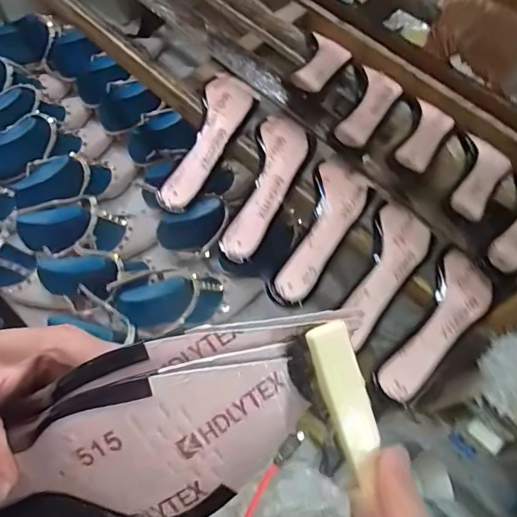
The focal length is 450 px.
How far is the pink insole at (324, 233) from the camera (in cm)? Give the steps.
Opposite edges: (347, 169), (291, 306)
Physical size ≈ 16.8 cm
Size in pixels = √((347 - 291)² + (306 - 169)²) = 148 px
Distance = focal length · physical size / size in pixels = 450 · 16.8 / 148 = 51.1 cm
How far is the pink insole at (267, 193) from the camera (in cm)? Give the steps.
Opposite edges: (289, 119), (240, 263)
Physical size ≈ 17.8 cm
Size in pixels = √((289 - 240)² + (263 - 119)²) = 152 px
Distance = focal length · physical size / size in pixels = 450 · 17.8 / 152 = 52.7 cm
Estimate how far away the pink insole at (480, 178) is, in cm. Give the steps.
Opposite edges: (494, 147), (453, 210)
Physical size ≈ 8.6 cm
Size in pixels = √((494 - 453)² + (210 - 147)²) = 75 px
Distance = focal length · physical size / size in pixels = 450 · 8.6 / 75 = 51.6 cm
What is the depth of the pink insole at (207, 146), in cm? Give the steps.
Opposite edges: (235, 77), (174, 212)
Physical size ≈ 17.9 cm
Size in pixels = √((235 - 174)² + (212 - 77)²) = 148 px
Distance = focal length · physical size / size in pixels = 450 · 17.9 / 148 = 54.4 cm
